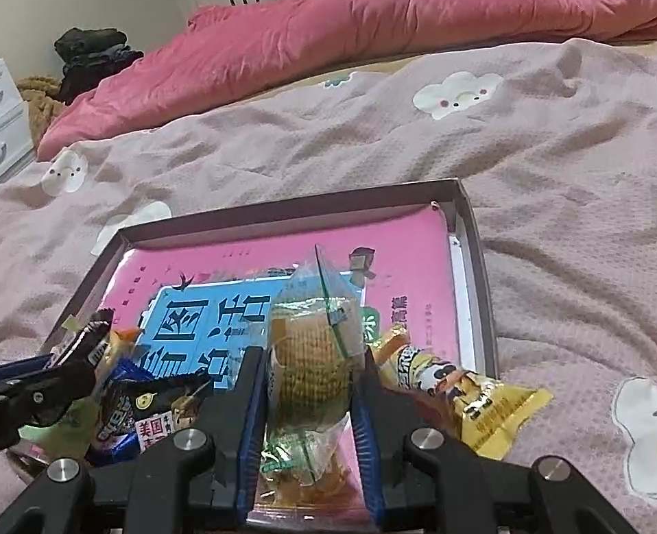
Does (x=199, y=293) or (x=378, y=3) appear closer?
(x=199, y=293)

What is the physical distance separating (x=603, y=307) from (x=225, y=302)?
250mm

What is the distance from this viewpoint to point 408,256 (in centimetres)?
28.1

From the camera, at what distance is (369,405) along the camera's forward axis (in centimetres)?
9.4

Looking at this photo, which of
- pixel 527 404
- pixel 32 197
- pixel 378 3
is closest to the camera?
pixel 527 404

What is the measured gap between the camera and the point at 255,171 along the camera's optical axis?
42.0 centimetres

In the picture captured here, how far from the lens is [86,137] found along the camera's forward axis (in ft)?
2.166

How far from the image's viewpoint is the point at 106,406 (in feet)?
0.706

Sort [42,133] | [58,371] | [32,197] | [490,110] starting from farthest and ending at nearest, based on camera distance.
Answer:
[42,133], [32,197], [490,110], [58,371]

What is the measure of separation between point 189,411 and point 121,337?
11.0 centimetres

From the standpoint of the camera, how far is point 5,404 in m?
0.119

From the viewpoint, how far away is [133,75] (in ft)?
2.652

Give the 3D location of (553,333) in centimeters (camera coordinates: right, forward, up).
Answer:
(12.6, 20.9, -3.8)

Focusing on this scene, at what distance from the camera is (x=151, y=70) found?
790 millimetres

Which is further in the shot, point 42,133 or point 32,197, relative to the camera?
point 42,133

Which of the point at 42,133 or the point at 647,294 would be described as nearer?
the point at 647,294

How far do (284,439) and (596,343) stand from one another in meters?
0.179

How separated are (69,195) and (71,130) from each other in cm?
22.0

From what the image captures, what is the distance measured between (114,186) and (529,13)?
2.247ft

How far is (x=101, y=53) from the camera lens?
1.781m

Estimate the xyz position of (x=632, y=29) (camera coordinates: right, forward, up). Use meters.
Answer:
(0.564, 0.526, 0.422)

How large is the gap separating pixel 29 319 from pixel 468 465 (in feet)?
1.374

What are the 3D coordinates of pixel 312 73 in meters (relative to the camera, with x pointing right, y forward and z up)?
(-0.026, 0.669, 0.331)
